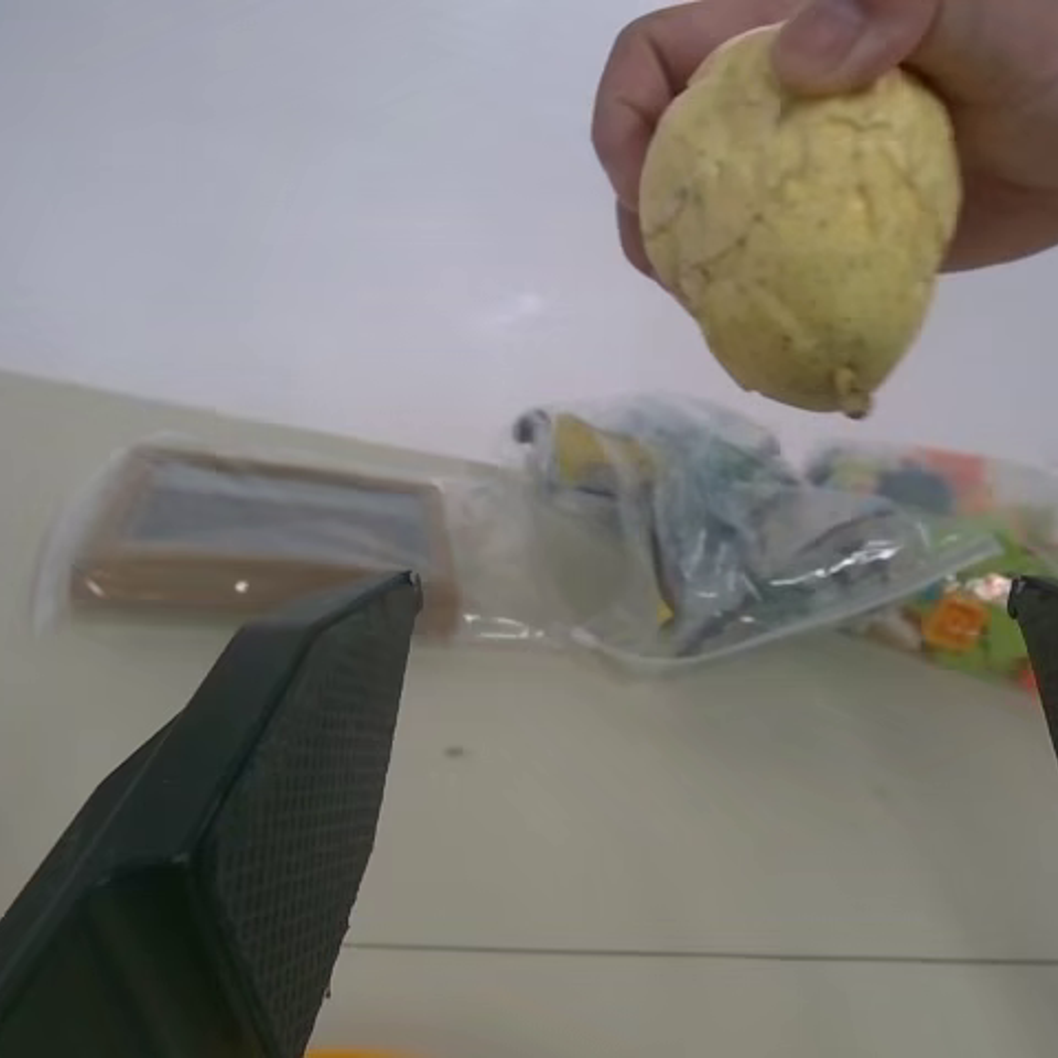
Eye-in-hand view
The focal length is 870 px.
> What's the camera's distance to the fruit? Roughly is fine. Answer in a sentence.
The fruit lies at roughly 15 centimeters from the camera.
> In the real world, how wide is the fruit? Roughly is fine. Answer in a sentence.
The fruit measures 6 centimeters across.
